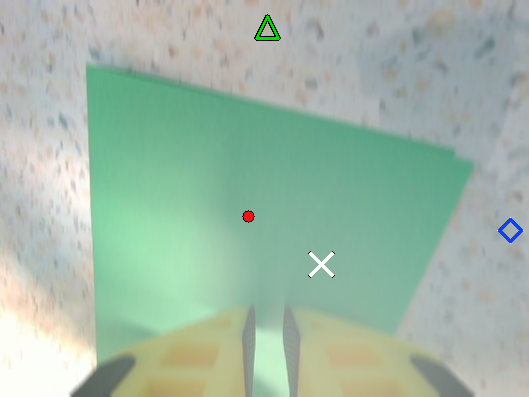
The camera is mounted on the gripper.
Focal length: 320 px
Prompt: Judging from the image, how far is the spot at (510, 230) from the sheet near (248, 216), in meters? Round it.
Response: About 0.06 m

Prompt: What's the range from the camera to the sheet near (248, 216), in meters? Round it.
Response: About 0.08 m

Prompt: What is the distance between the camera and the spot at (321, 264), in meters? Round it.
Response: About 0.08 m

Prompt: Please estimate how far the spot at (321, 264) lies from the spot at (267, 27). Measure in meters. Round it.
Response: About 0.06 m

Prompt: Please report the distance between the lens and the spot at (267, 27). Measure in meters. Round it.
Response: About 0.07 m

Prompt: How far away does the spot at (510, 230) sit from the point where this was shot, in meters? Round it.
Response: About 0.06 m

